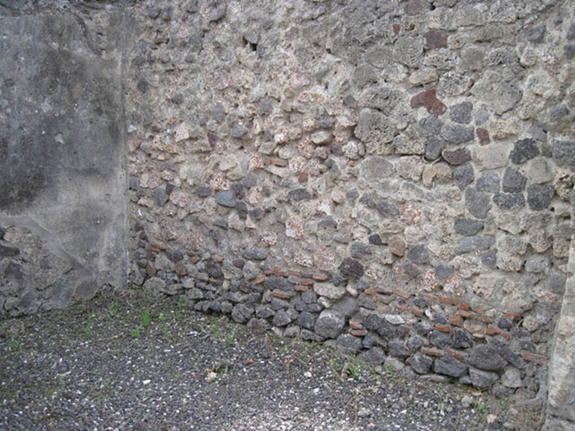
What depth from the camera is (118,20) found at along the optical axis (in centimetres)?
446

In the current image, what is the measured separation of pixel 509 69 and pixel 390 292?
1.32 metres

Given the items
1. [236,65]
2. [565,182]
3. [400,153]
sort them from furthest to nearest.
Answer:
[236,65] > [400,153] > [565,182]

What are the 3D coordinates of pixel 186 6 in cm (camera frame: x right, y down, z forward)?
(-70, -145, 419)

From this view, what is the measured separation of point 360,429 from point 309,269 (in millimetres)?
1063

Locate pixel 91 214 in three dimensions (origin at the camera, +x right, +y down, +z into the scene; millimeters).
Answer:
(-1429, -10, 4414)

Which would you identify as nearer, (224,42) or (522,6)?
(522,6)

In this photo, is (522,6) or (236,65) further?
(236,65)

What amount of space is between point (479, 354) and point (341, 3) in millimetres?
2063

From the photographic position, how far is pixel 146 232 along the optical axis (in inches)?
180

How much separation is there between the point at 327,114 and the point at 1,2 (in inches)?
90.8

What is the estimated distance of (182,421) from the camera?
299cm

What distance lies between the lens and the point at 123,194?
461cm

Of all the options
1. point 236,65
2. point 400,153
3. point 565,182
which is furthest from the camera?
point 236,65

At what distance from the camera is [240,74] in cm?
393

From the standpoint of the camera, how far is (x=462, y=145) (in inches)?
121

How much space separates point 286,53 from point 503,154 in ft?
4.81

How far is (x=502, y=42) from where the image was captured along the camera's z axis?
2896 millimetres

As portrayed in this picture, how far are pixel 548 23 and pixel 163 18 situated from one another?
8.69 feet

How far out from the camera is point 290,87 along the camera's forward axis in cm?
367

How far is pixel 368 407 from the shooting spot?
10.3 feet

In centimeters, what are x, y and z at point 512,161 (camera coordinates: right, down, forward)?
(109, -26, 292)
